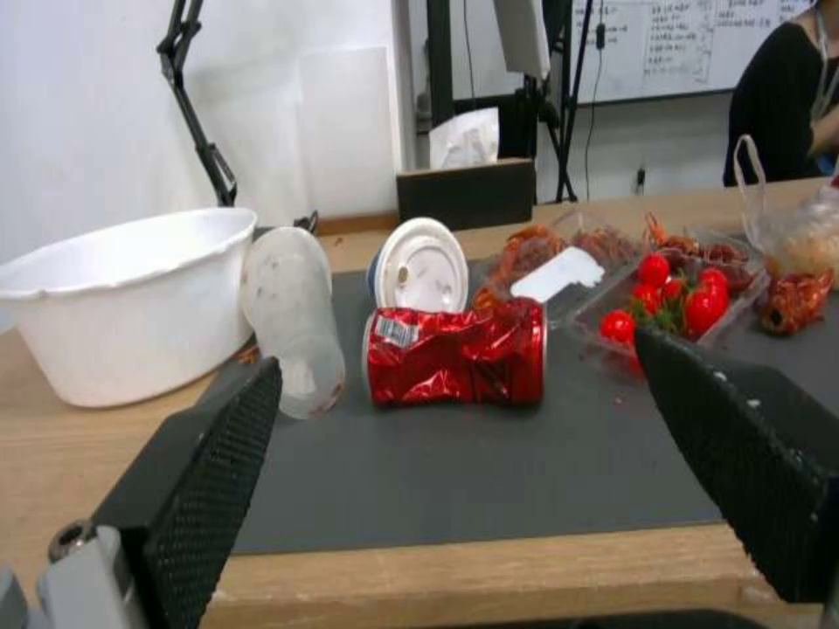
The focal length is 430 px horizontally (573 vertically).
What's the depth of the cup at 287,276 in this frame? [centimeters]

Measured from the camera, the cup at 287,276 is 36.6 centimeters away.

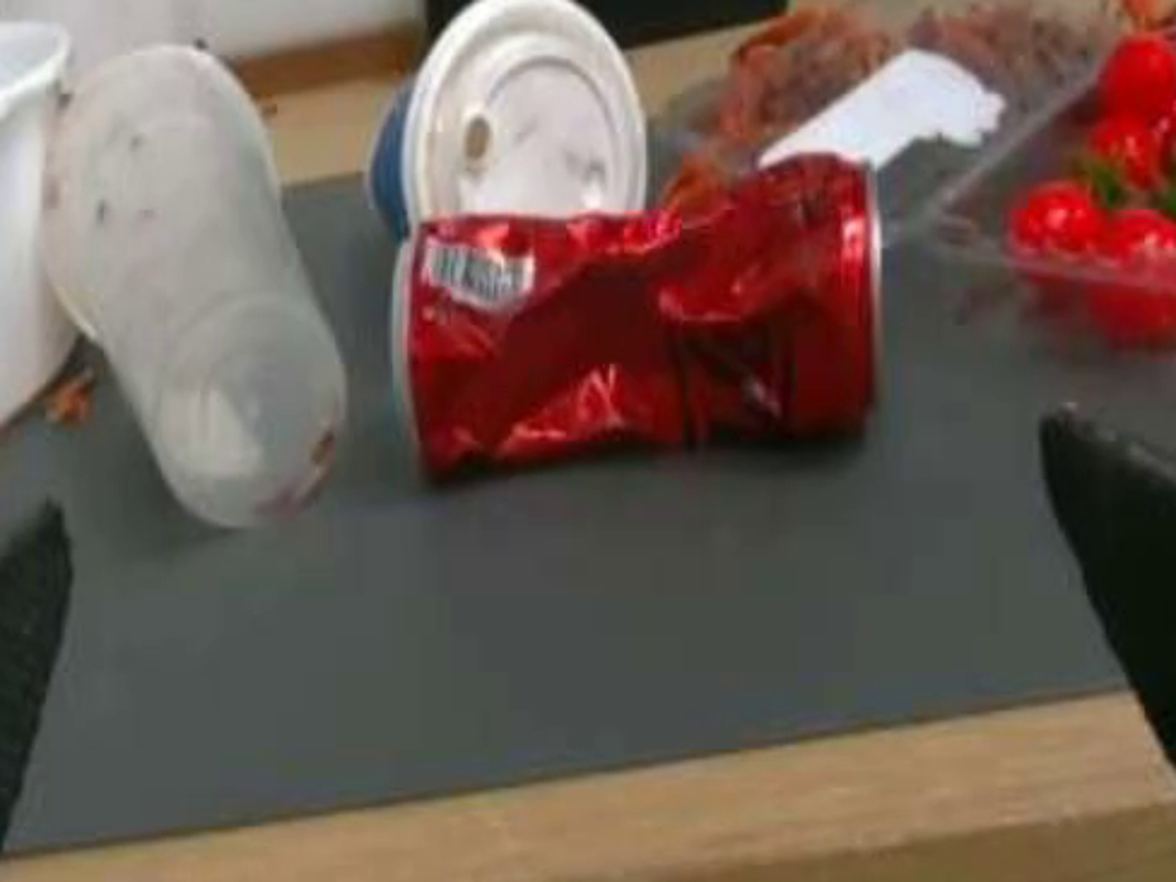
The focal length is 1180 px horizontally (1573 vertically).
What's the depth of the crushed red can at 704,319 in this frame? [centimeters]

Measured from the camera, the crushed red can at 704,319 is 32.2 centimeters away.

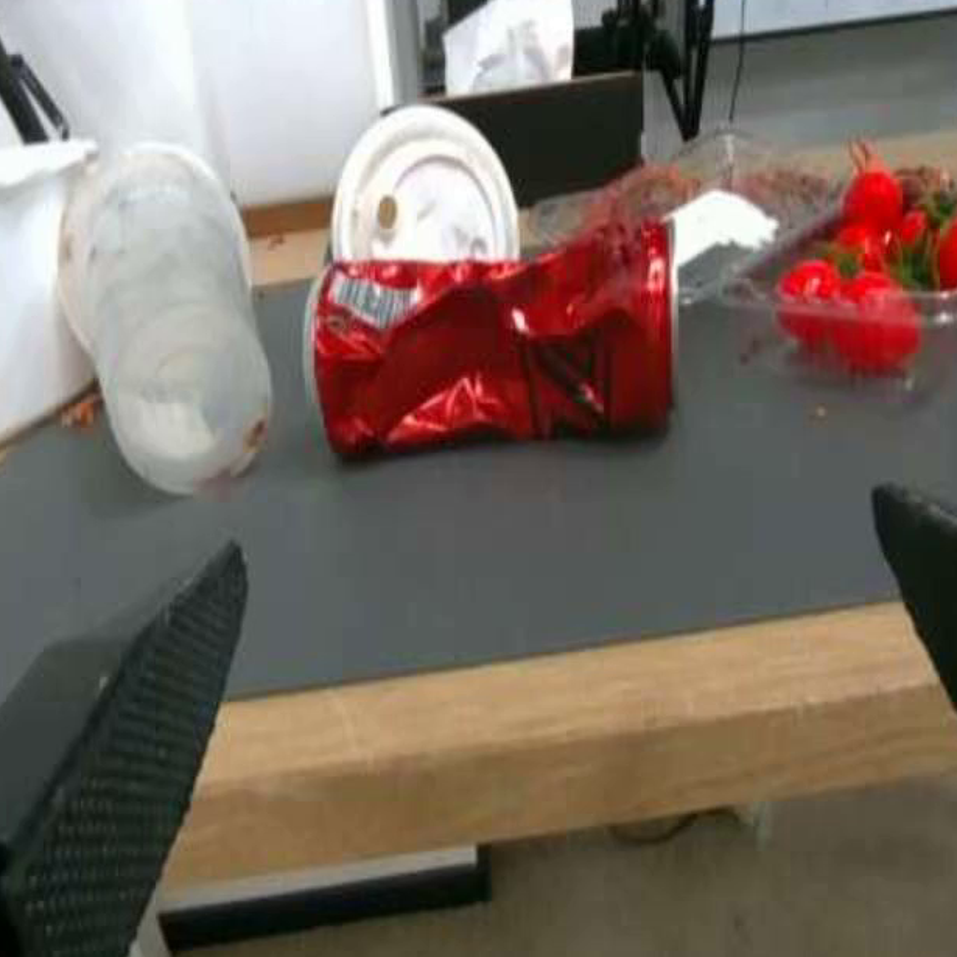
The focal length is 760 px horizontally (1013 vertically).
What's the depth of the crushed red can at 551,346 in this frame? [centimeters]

Measured from the camera, the crushed red can at 551,346 is 27.2 centimeters away.

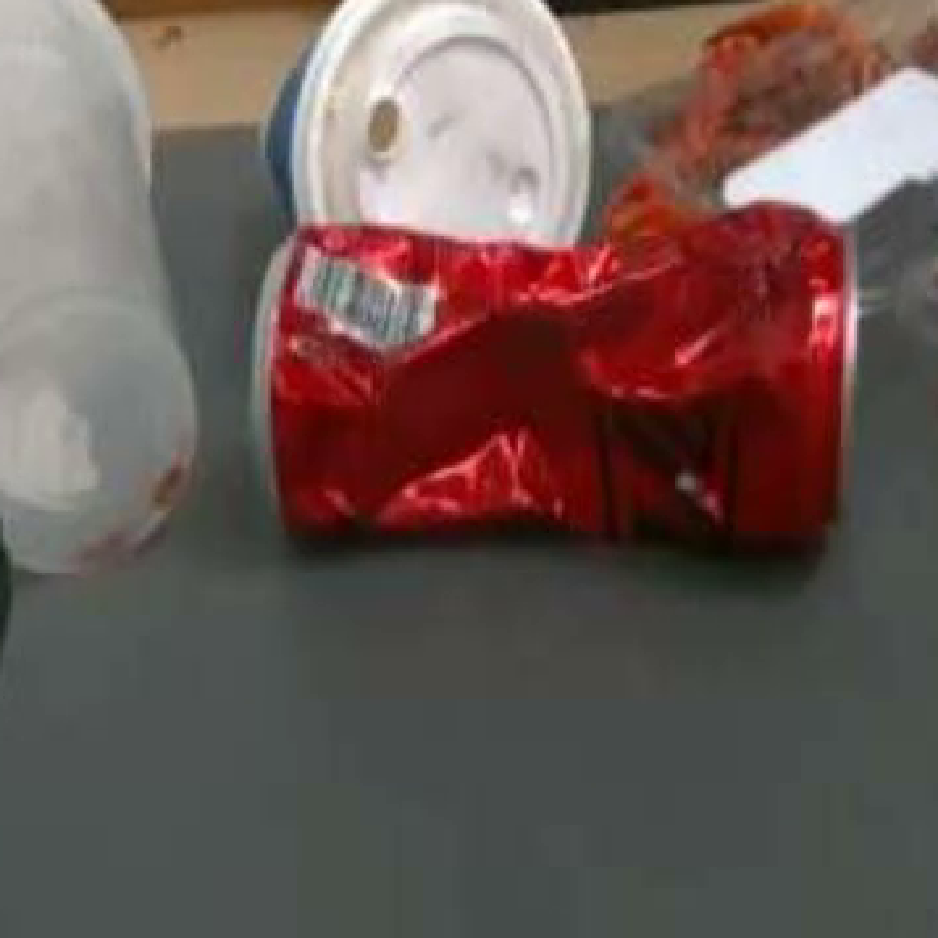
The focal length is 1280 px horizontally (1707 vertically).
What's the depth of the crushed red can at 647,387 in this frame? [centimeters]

Measured from the camera, the crushed red can at 647,387 is 28.6 centimeters away.

